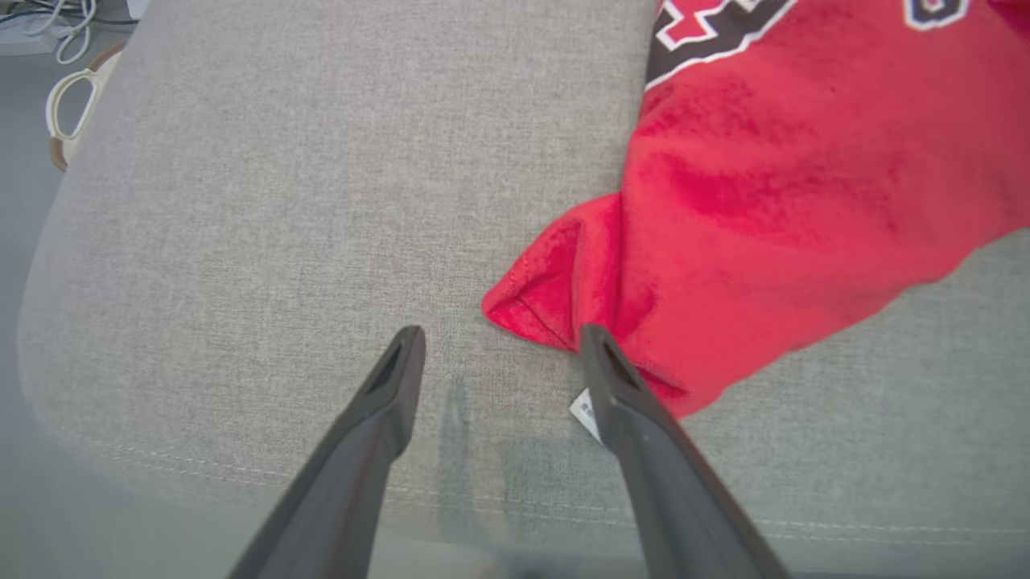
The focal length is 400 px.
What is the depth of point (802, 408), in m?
0.140
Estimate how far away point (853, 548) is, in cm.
13.0
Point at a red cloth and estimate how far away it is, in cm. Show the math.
Pixel: (827, 158)
Edges: (688, 64), (848, 325)
Apparent size = √((848 − 688)² + (325 − 64)²) = 306 px
Real size ≈ 11.5 cm
Depth = focal length × real size / apparent size = 400 × 11.5 / 306 = 15.0 cm
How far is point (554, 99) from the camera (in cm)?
17.1
